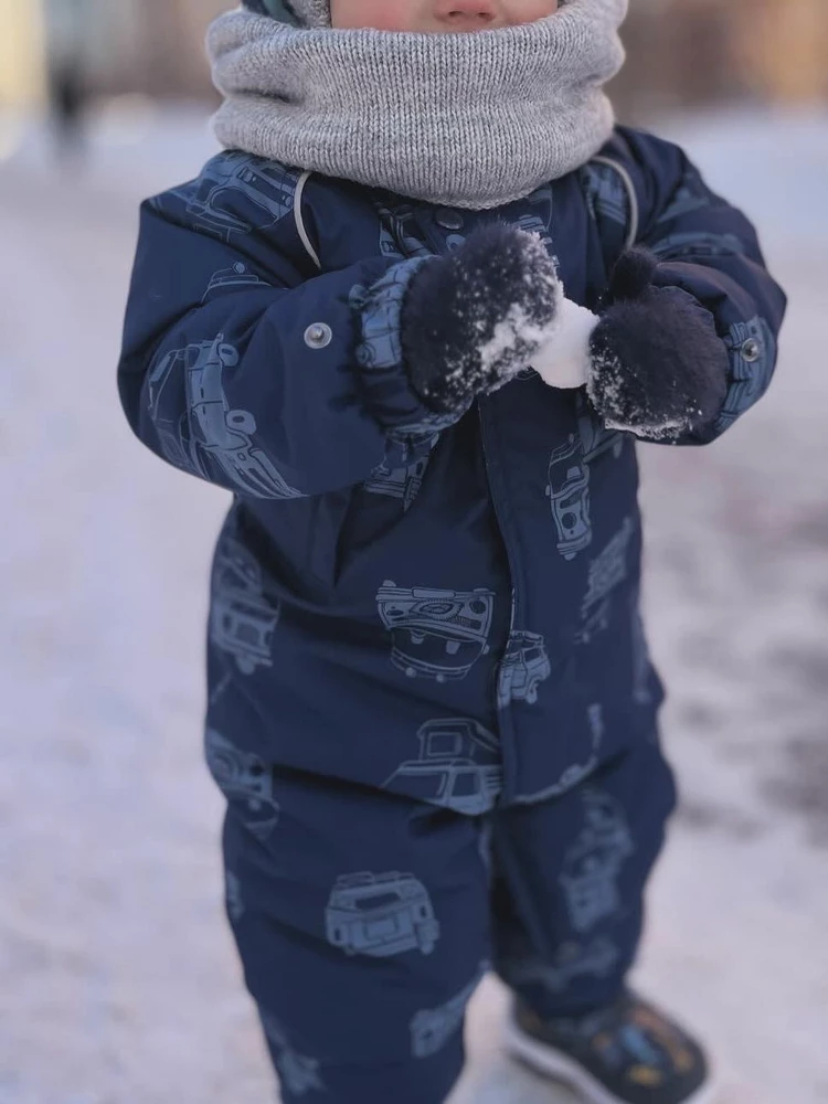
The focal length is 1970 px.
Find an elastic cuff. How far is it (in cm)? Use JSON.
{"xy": [389, 354], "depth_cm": 95.8}
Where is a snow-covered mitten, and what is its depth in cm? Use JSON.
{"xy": [477, 316], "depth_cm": 94.0}
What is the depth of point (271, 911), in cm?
117.4
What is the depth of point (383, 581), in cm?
109.5
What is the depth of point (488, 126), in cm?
103.1
